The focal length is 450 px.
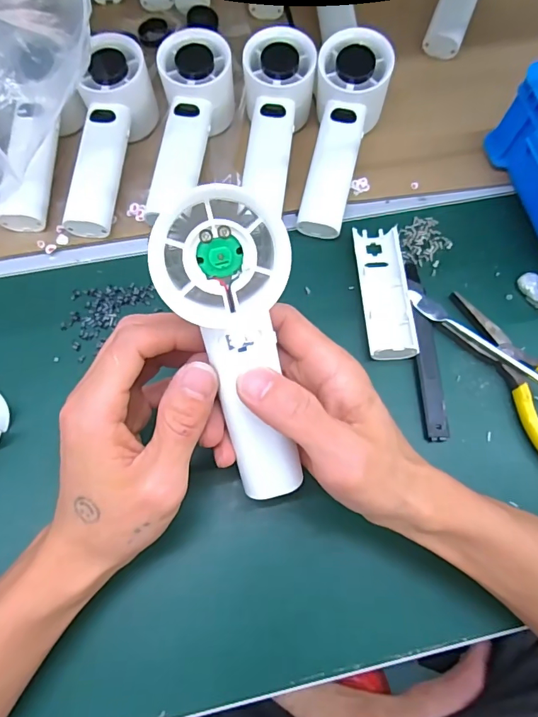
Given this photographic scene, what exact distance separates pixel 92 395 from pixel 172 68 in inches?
11.12

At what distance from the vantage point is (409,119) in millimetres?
404

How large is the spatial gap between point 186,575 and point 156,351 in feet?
0.480

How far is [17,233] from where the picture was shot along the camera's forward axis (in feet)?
1.117

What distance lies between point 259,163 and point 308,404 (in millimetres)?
227

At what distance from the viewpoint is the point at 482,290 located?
34.3cm

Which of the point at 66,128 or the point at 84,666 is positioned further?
the point at 66,128

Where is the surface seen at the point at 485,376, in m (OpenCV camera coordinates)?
(0.154, 0.013, 0.318)

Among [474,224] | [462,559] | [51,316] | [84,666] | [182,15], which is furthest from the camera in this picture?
[182,15]

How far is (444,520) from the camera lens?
22.4 cm

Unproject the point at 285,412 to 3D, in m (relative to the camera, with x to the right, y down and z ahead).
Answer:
(0.007, 0.024, 0.197)

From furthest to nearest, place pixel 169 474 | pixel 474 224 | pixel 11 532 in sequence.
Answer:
pixel 474 224 → pixel 11 532 → pixel 169 474

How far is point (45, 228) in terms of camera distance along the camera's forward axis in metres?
0.341

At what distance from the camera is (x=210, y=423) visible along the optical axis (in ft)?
0.741

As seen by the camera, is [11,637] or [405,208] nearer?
[11,637]

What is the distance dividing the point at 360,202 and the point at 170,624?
33.0 cm

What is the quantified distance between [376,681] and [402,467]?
1.565ft

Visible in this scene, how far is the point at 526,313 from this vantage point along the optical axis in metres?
0.337

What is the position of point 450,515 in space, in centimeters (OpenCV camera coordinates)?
(9.1, 7.8, 22.4)

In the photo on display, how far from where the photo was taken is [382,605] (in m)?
0.268

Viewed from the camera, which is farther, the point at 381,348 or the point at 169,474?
the point at 381,348

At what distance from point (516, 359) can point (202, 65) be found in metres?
0.322

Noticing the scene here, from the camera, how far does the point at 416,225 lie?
359 millimetres
